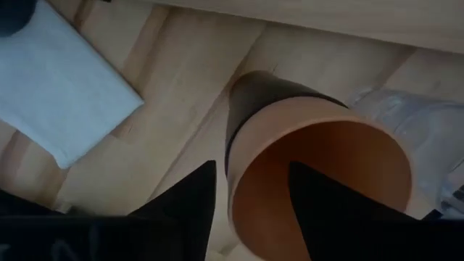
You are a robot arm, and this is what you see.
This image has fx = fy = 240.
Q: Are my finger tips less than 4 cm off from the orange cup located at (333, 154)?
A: no
